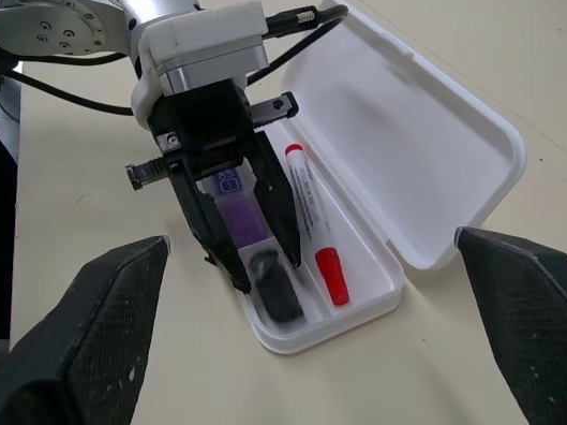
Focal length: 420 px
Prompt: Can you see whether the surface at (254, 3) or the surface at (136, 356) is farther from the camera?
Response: Measured from the camera, the farther of the surface at (254, 3) and the surface at (136, 356) is the surface at (254, 3).

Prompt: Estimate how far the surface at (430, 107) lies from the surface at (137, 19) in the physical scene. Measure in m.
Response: The real-world distance between the surface at (137, 19) and the surface at (430, 107) is approximately 0.162 m.

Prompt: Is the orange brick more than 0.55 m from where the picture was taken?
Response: This image doesn't seem to have an orange brick in it.

